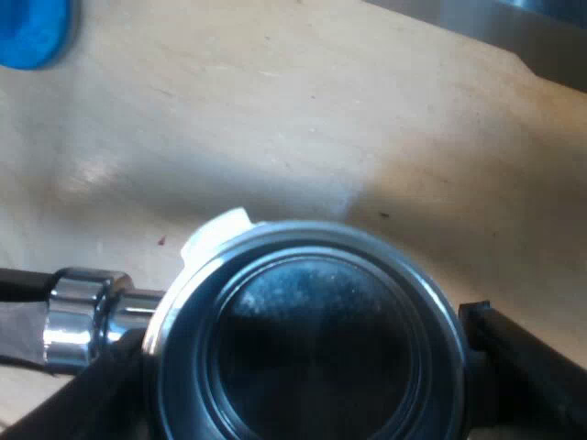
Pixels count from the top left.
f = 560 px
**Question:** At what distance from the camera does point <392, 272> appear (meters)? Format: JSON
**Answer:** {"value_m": 0.110}

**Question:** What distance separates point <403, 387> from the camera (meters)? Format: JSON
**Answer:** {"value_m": 0.117}

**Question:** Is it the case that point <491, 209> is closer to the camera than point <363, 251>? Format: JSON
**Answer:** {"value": false}

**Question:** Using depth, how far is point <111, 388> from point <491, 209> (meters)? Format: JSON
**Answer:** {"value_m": 0.161}

